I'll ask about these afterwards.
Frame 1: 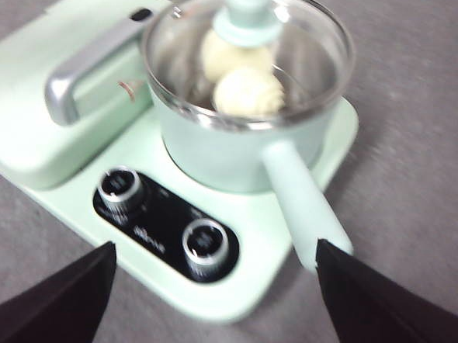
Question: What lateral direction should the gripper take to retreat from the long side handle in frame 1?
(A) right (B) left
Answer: (B)

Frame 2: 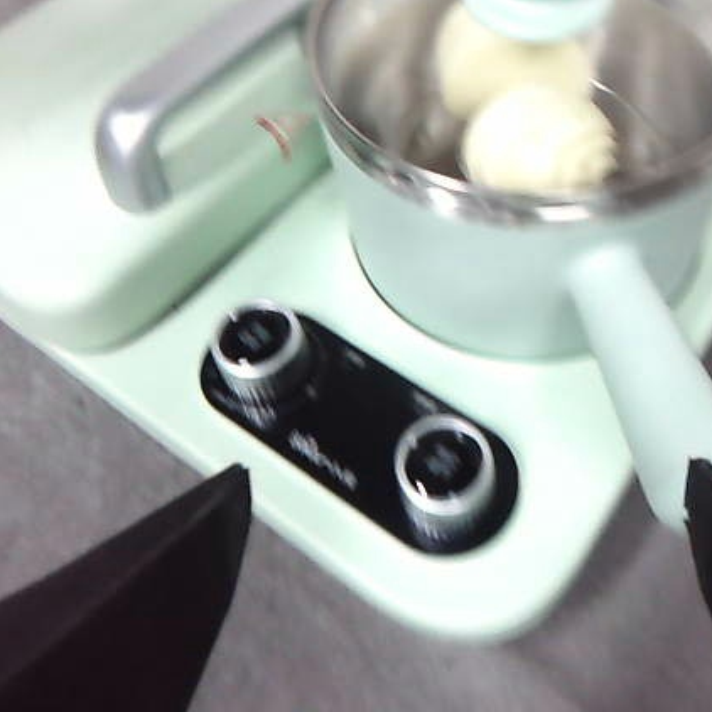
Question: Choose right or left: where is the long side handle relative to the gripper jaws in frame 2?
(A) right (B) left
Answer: (A)

